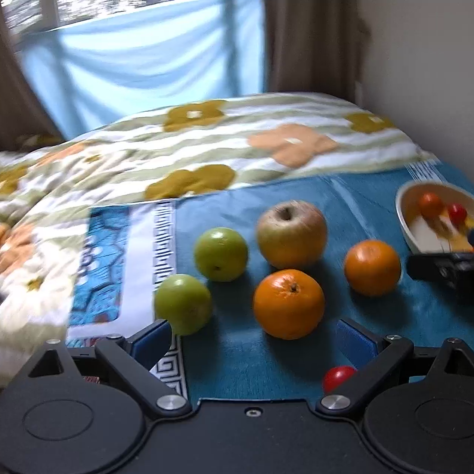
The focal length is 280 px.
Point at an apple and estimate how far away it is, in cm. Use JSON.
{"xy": [290, 230], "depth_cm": 25.9}
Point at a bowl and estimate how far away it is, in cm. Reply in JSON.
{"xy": [415, 189], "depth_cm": 34.6}
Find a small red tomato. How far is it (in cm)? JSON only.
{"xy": [338, 375], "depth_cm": 19.5}
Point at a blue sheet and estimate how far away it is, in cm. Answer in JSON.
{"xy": [230, 359], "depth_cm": 23.5}
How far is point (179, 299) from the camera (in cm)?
22.6
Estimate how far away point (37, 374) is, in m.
0.067
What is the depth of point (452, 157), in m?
0.863
